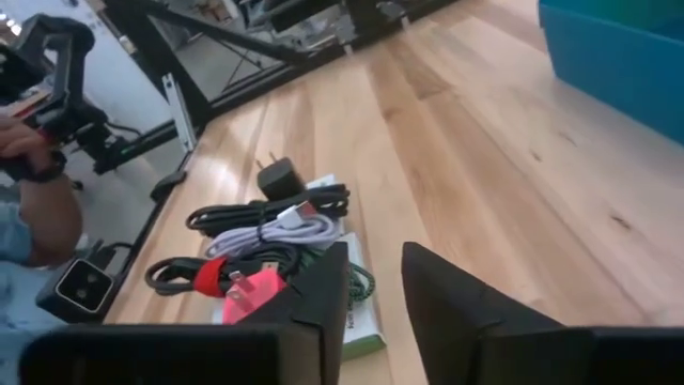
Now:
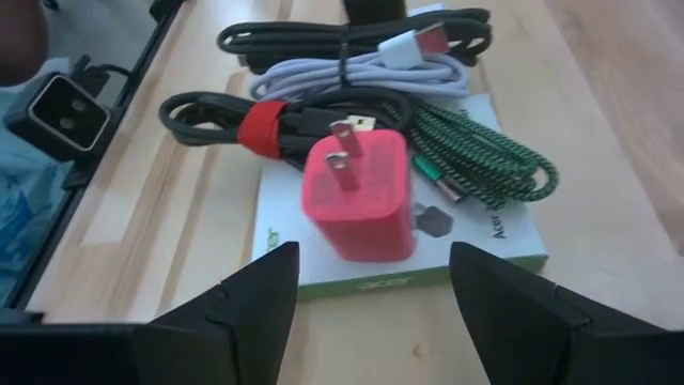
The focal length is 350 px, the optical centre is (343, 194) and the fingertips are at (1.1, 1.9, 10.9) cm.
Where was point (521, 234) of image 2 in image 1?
[361, 323]
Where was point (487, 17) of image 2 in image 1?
[344, 188]
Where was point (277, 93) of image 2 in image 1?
[222, 252]
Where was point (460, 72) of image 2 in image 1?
[328, 224]
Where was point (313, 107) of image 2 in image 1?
[240, 260]
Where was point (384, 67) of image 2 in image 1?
[282, 229]
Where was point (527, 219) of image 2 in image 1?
[366, 312]
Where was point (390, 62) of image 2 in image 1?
[285, 225]
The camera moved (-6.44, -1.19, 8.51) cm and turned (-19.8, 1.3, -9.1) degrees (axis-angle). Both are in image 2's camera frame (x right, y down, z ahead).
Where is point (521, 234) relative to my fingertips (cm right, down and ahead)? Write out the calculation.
In image 1: (361, 323)
Lens distortion: small
With the camera's turn undone = (361, 323) rotated by (19.8, -1.3, 9.1) degrees = (342, 198)
Shift in x = 342 - 521 = -179 px
Pixels from centre = 342 - 343 = -1 px
Depth = (focal length · move right - pixels from centre · move ahead) / shift = (350 · (-6.44) - (-1) · 8.51) / (-179) = (-2254 - (-8.51)) / (-179) = -2245.49 / (-179) = 12.5 cm
Right of the camera = (x - centre x) · depth / focal length = (521 - 343) · 12.5 / 350 = 6.4 cm
Down from the camera = (y - centre y) · depth / focal length = (234 - 194) · 12.5 / 350 = 1.4 cm
From the fingertips = (right, down, depth) - fingertips = (6.4, 1.4, 12.5) - (1.1, 1.9, 10.9) = (5.3, -0.5, 1.6) cm
If I closed now, would that point be between the fingertips? no
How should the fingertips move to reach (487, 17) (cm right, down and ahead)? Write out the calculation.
In image 1: (344, 188)
Lens distortion: small
With the camera's turn undone = (344, 188) rotated by (19.8, -1.3, 9.1) degrees = (347, 61)
Shift in x = 347 - 487 = -140 px
Pixels from centre = 347 - 343 = 4 px
Depth = (focal length · move right - pixels from centre · move ahead) / shift = (350 · (-6.44) - 4 · 8.51) / (-140) = (-2254 - 34.04) / (-140) = -2288.04 / (-140) = 16.3 cm
Right of the camera = (x - centre x) · depth / focal length = (487 - 343) · 16.3 / 350 = 6.7 cm
Down from the camera = (y - centre y) · depth / focal length = (17 - 194) · 16.3 / 350 = -8.2 cm
From the fingertips = (right, down, depth) - fingertips = (6.7, -8.2, 16.3) - (1.1, 1.9, 10.9) = (5.6, -10.1, 5.4) cm
If I closed now, would that point be between the fingertips? no
